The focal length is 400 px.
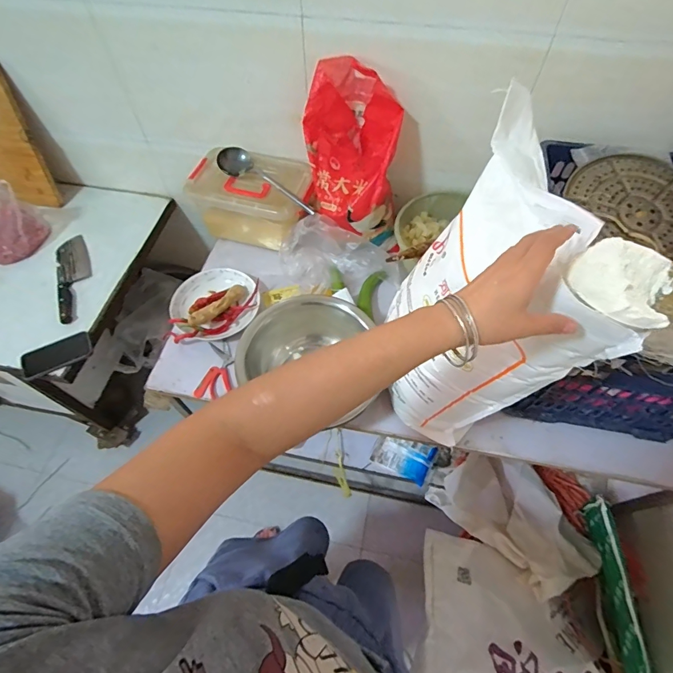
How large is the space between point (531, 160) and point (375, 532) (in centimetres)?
127.7

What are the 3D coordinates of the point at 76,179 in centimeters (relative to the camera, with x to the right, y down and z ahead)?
(-78.8, -47.5, 119.8)

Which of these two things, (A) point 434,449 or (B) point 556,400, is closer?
(B) point 556,400

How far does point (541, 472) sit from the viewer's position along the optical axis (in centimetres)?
109.4

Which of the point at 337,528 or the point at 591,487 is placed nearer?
the point at 591,487

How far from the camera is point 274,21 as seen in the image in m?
0.949

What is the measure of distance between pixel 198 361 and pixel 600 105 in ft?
3.169

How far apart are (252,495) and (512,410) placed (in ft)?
3.221

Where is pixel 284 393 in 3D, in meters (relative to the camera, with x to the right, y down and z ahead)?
(-0.044, 0.048, 0.333)

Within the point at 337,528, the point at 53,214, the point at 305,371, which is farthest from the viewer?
the point at 337,528

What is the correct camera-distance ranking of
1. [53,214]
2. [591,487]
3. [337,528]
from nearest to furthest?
[591,487] → [53,214] → [337,528]

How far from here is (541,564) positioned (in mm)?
846

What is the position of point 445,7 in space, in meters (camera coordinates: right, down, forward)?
(0.202, -0.609, 0.729)

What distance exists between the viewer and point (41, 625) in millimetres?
185

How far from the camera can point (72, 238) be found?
1134 millimetres

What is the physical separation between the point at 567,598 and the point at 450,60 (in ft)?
3.802

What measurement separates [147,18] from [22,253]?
0.705 meters

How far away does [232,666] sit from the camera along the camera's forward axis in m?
0.241

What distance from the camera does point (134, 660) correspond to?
0.212 m

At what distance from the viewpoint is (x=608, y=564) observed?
0.756 m

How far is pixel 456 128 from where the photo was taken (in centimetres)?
86.5

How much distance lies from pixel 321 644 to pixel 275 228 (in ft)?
3.112

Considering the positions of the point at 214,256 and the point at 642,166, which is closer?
the point at 642,166
